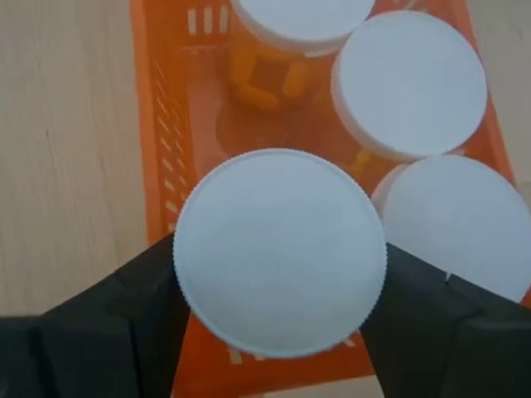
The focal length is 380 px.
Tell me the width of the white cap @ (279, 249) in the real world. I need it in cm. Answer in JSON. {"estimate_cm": 4.7}
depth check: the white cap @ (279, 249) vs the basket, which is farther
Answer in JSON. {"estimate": "basket"}
